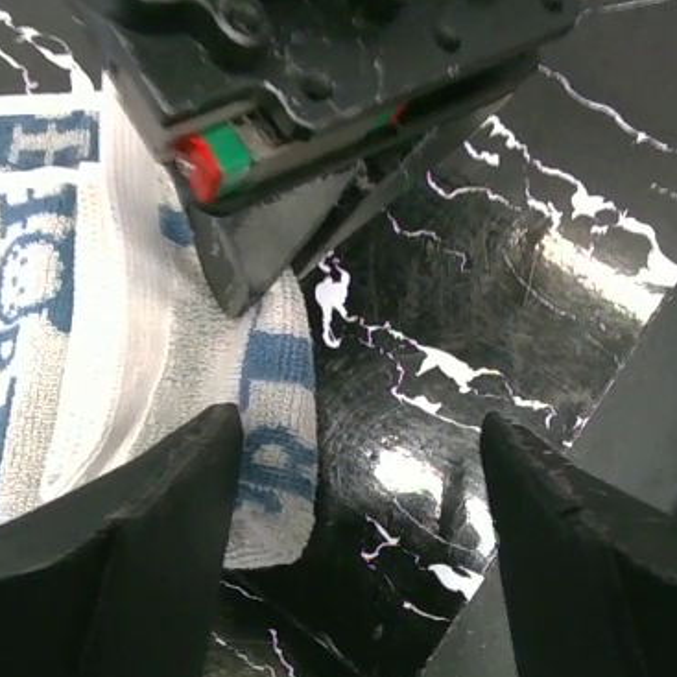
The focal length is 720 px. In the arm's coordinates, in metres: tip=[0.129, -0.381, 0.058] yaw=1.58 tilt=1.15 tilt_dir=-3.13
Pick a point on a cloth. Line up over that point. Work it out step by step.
Cloth: at (0, 321)
Going straight down, the gripper lands at: (363, 464)
Gap right in the image ≈ -0.102 m
Gap up in the image ≈ 0.037 m
Image right, in the arm's axes = (cos(yaw), sin(yaw)) = (cos(1.58), sin(1.58)) = (-0.009, 1.000)
Image up, in the arm's axes = (-sin(yaw), cos(yaw)) = (-1.000, -0.009)
Move = gap right · image right + gap up · image up = -0.102 · (-0.009, 1.000) + 0.037 · (-1.000, -0.009) = (-0.036, -0.102) m
Goal = tip + move = (0.129, -0.381) + (-0.036, -0.102) = (0.093, -0.483) m
Length of the move = √((-0.036)² + (-0.102)²) = 0.108 m
Lined up already (within 0.02 m)? 0.108 ≥ 0.02, so no
